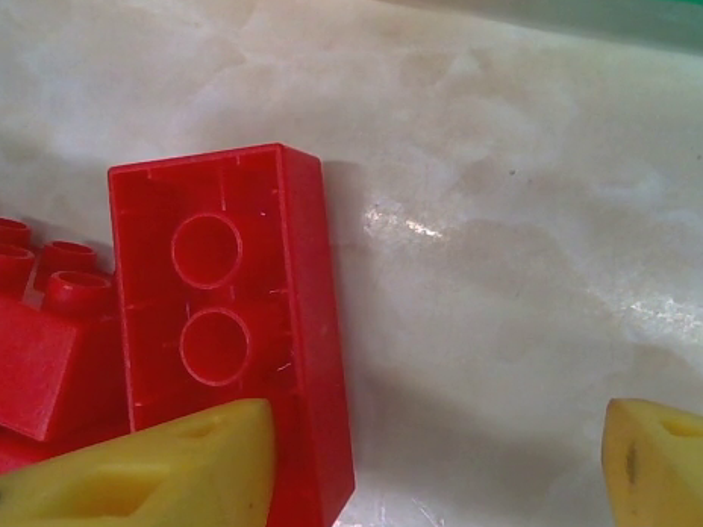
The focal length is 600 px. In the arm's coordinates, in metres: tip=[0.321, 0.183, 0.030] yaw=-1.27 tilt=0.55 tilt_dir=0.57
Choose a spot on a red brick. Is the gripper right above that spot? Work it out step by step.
Red brick: at (232, 320)
Going straight down, the gripper lands at: (457, 397)
Gap right in the image ≈ -0.036 m
Gap up in the image ≈ 0.016 m
Image right, in the arm's axes = (cos(yaw), sin(yaw)) = (cos(-1.27), sin(-1.27)) = (0.296, -0.955)
Image up, in the arm's axes = (-sin(yaw), cos(yaw)) = (0.955, 0.296)
Move = gap right × image right + gap up × image up = -0.036 × (0.296, -0.955) + 0.016 × (0.955, 0.296) = (0.005, 0.039) m
New position = tip + move = (0.321, 0.183) + (0.005, 0.039) = (0.326, 0.222) m
Distance to move = √(0.005² + 0.039²) = 0.039 m
Lined up (within 0.02 m)? 0.039 ≥ 0.02, so no
